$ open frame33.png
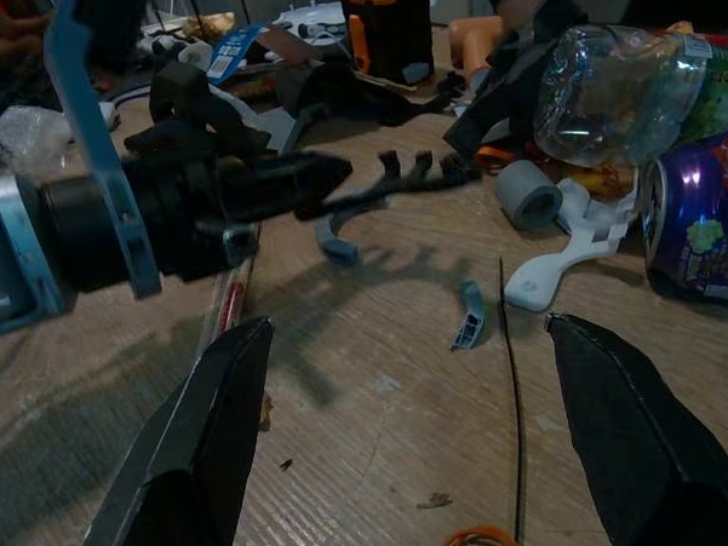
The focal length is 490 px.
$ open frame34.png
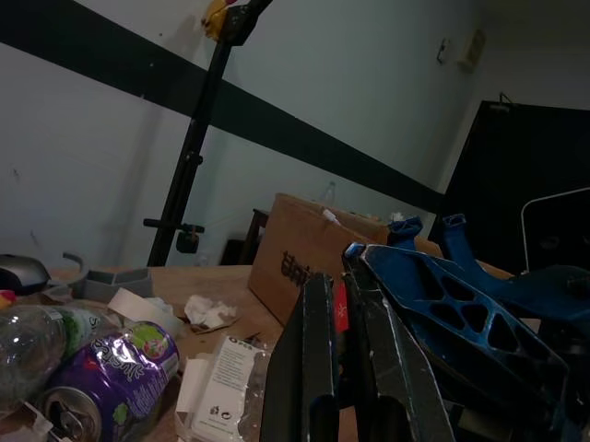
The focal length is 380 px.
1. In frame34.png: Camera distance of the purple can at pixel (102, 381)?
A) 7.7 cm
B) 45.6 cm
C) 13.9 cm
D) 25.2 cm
D)
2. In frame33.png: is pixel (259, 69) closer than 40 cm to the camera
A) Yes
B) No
B)
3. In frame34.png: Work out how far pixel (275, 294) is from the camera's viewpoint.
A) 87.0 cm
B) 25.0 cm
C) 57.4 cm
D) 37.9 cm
C)
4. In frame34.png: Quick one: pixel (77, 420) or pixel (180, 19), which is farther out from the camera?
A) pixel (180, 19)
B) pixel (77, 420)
A)
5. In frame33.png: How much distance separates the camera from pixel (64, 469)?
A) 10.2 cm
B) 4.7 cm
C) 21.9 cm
C)
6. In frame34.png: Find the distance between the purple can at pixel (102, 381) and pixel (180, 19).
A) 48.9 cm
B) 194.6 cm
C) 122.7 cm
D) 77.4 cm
C)
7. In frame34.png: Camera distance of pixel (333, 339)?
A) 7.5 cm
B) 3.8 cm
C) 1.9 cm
A)
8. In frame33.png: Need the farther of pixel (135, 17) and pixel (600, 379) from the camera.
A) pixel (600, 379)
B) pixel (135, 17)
B)
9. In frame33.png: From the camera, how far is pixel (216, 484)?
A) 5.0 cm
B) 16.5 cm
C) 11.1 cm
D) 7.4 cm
D)
